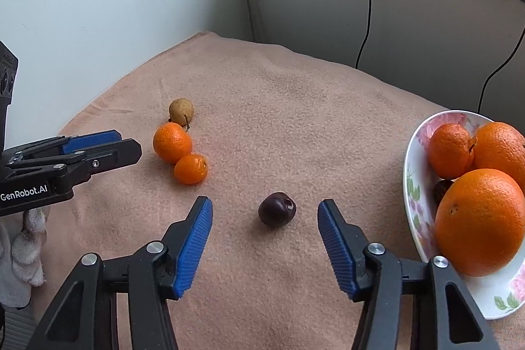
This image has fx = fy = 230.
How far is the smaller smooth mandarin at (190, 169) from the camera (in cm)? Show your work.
Physical size ≈ 2.5 cm
Endpoints: (190, 154), (190, 185)
Size in pixels = 185 − 154 = 31 px
Depth = focal length × physical size / size in pixels = 230 × 2.5 / 31 = 18.5 cm
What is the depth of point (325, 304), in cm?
11.3
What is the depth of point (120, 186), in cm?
18.7
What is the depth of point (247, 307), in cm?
11.6
